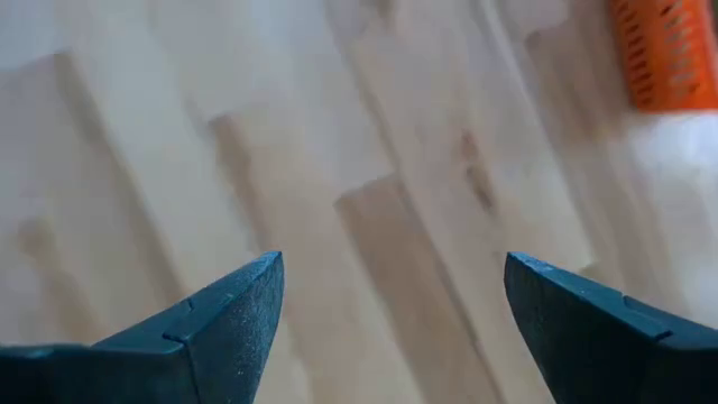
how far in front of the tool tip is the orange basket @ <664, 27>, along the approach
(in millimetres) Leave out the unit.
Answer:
115
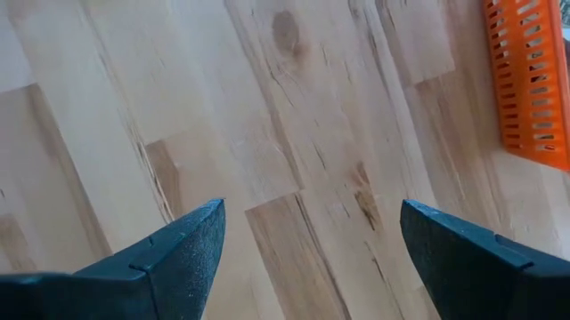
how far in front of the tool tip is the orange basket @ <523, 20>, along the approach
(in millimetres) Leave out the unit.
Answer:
99
